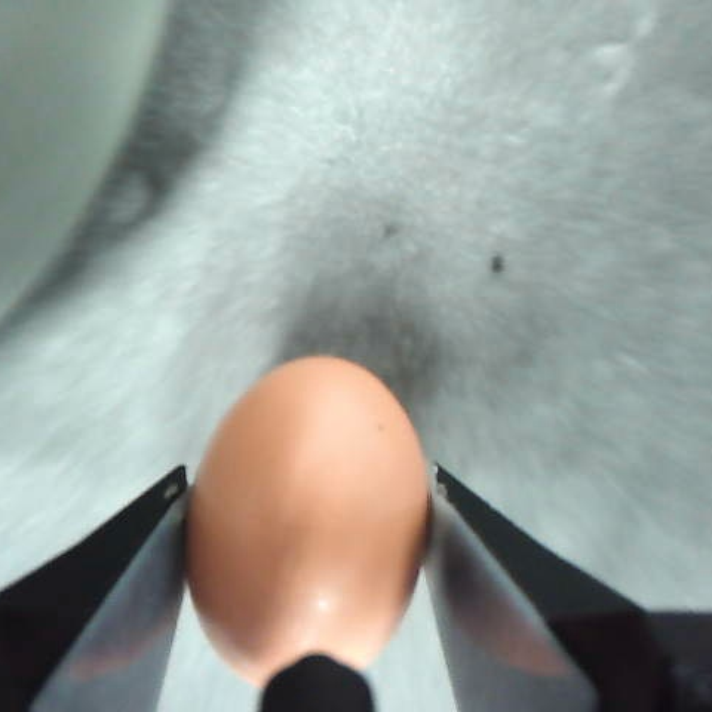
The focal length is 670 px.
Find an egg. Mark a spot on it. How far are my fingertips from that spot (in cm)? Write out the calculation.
Where the fingertips would meet: pixel (306, 482), depth ~ 13.4 cm
Egg: pixel (310, 505), depth ~ 9.9 cm
Forward = object depth - fingertip depth = 9.9 - 13.4 = -3.5 cm
Right of the fingertips ~ 0.1 cm
Down from the fingertips ~ -0.3 cm
Straight-line distance = sqrt(forward**2 + right**2 + down**2) = sqrt((-3.5)**2 + 0.1**2 + (-0.3)**2) = 3.5 cm
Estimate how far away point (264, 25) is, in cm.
15.0
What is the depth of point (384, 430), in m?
0.11
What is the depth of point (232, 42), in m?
0.15
